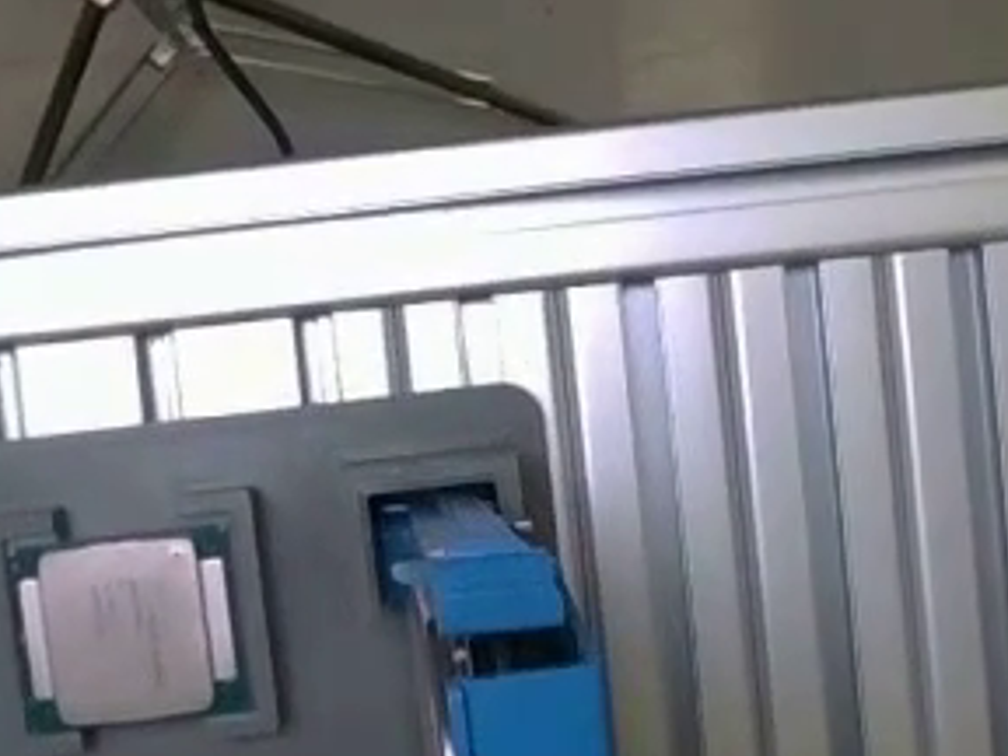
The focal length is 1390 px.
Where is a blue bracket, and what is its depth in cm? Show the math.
Location: (523, 698)
Opposite edges: (446, 698), (589, 651)
Apparent size = √((589 - 446)² + (698 - 651)²) = 151 px
Actual size ≈ 2.1 cm
Distance = focal length × actual size / apparent size = 1390 × 2.1 / 151 = 19.3 cm
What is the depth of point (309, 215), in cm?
34.0
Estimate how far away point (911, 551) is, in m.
0.341
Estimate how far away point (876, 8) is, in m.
1.132
